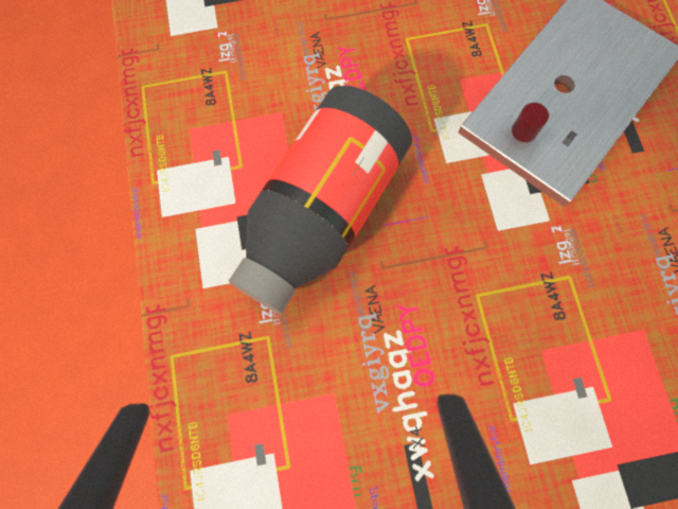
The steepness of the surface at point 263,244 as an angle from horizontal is 35°.
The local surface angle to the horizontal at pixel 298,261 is 47°.
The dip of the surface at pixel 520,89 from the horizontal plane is 0°.
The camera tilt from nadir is 16°.
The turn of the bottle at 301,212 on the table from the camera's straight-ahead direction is 34°.
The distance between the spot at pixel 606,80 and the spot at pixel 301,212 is 8 inches.
